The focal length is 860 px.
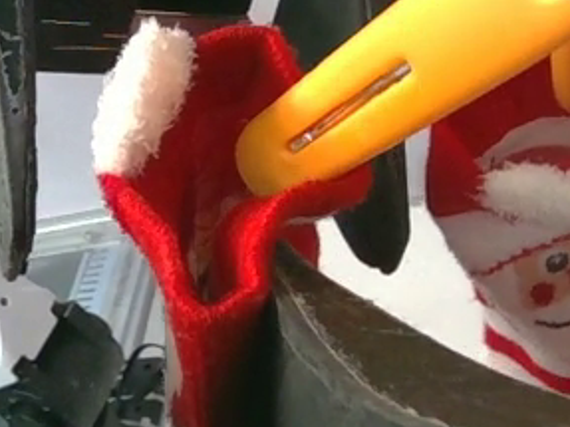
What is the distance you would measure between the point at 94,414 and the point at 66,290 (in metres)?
0.270

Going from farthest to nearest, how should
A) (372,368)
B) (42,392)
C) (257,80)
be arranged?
(42,392), (257,80), (372,368)

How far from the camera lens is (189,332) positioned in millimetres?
110

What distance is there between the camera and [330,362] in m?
0.086

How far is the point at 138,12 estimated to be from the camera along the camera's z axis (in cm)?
22.5

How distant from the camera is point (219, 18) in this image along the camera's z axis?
0.768 feet

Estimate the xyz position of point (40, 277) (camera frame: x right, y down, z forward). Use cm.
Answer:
(-24.2, 6.4, 83.2)

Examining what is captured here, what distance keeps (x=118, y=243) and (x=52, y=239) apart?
0.278ft

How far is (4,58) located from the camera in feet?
0.508

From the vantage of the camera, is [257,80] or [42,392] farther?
[42,392]

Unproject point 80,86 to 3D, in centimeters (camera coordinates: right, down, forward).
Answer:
(-19.6, -12.1, 79.9)

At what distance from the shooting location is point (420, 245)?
729 millimetres

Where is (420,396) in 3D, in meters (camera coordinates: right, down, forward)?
(0.011, 0.015, 0.077)

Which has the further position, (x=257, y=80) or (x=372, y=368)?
(x=257, y=80)

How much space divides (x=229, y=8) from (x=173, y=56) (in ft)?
0.375

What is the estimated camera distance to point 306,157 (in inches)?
5.06

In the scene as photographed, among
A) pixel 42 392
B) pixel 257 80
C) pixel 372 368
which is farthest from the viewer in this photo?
pixel 42 392

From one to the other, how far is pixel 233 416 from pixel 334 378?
3.9 centimetres

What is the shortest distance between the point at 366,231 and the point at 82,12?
9.3cm

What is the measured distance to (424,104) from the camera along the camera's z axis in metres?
0.116

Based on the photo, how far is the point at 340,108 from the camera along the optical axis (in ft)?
0.406

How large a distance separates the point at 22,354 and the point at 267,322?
44.4 centimetres
